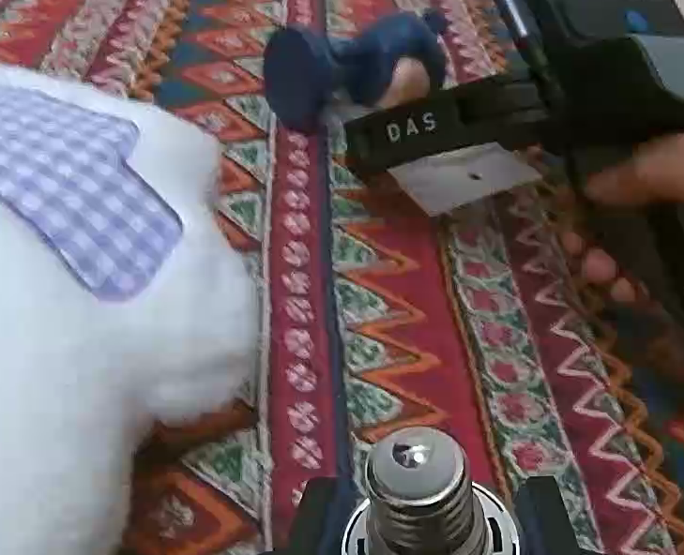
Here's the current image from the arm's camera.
straight-line distance pixel column 167, row 70 to pixel column 186, row 528 (cm): 24.2
range to pixel column 482, row 162 (cm): 28.5
3D dist pixel column 463, row 34 to pixel column 151, row 488 (cm): 37.5
camera range to pixel column 463, row 34 (cm): 45.4
measured depth of pixel column 167, row 70 (cm): 34.1
pixel column 186, row 528 z distance from camera (cm): 17.7
